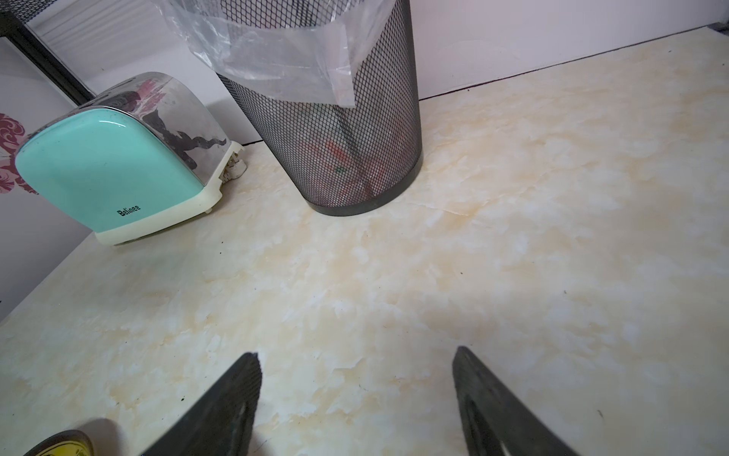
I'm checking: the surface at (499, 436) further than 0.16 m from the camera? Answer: no
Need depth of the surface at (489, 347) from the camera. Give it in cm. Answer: around 18.9 cm
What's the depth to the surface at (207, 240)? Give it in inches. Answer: around 15.9 in
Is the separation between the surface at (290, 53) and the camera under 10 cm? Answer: no
